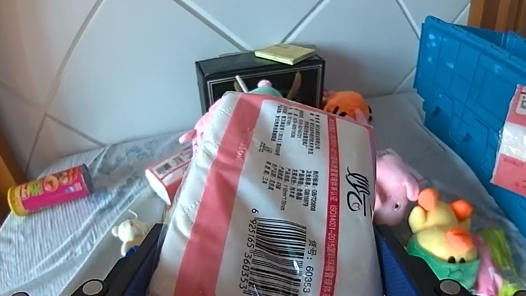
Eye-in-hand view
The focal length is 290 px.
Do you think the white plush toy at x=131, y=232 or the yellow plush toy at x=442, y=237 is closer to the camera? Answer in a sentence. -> Weighing the white plush toy at x=131, y=232 against the yellow plush toy at x=442, y=237 for camera distance, the nearer is the yellow plush toy.
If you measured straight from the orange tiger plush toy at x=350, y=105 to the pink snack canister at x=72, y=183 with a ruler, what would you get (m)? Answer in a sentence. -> Measured point to point, the orange tiger plush toy at x=350, y=105 and the pink snack canister at x=72, y=183 are 0.655 m apart.
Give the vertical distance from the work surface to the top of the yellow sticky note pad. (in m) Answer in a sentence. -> Measured up from the work surface, the highest point of the yellow sticky note pad is at 0.195 m.
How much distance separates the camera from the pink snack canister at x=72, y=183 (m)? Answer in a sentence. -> Measured from the camera, the pink snack canister at x=72, y=183 is 0.496 m away.
